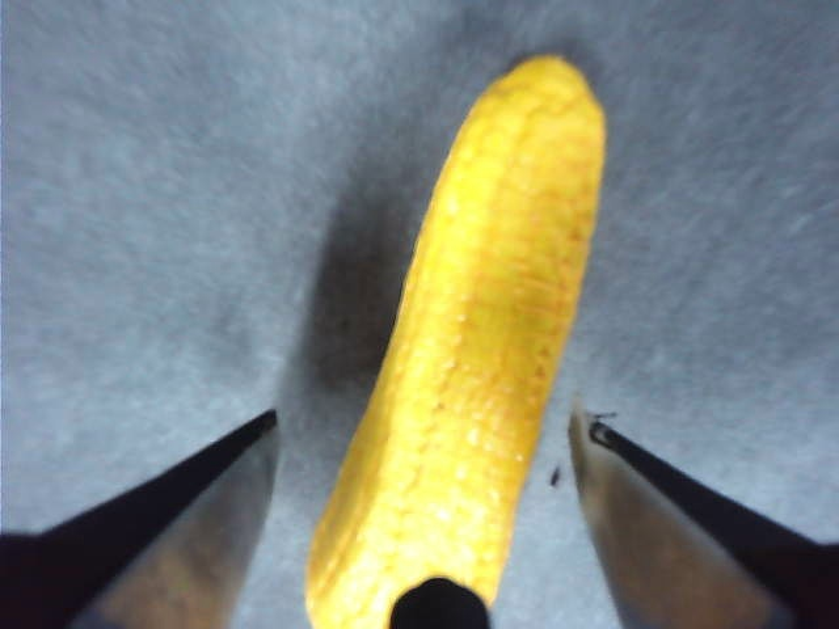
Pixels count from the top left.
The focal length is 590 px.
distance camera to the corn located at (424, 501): 11.5 cm.
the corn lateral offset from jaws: Left 0.1 cm.
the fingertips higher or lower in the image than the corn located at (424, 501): Higher.
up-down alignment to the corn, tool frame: Down 0.3 cm.
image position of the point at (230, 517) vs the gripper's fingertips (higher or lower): Lower.
